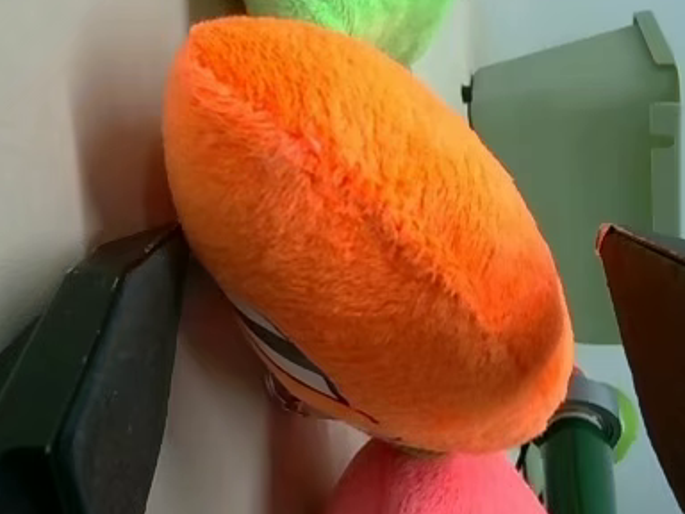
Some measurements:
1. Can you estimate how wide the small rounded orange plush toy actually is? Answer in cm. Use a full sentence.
The breadth of the small rounded orange plush toy is about 4.0 cm.
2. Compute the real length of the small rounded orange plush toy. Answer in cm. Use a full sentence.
The true length of the small rounded orange plush toy, not its pixel size, is 7.1 cm.
